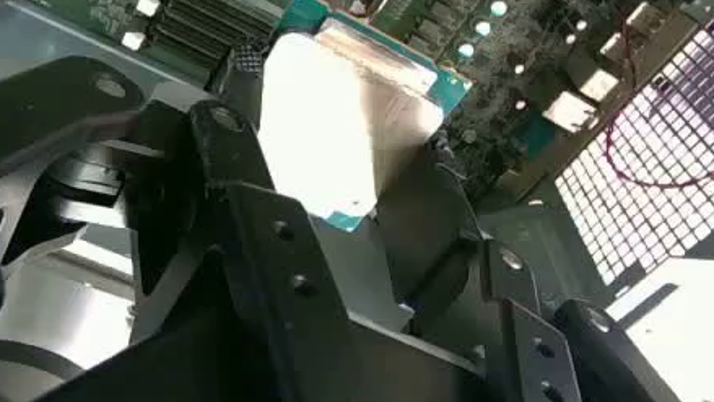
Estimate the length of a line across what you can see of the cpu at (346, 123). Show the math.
Physical span: about 3.9 cm
Edges: (262, 78), (407, 156)
Span in pixels = sqrt((407 - 262)^2 + (156 - 78)^2) = 165 px
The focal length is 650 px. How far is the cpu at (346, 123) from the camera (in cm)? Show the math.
Depth = focal length * physical span / span in pixels = 650 * 3.9 / 165 = 15.4 cm
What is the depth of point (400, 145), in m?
0.152
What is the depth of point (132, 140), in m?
0.105
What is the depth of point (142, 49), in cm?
33.5
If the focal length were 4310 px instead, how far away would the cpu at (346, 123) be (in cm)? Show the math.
Depth = focal length * physical span / span in pixels = 4310 * 3.9 / 165 = 101.9 cm
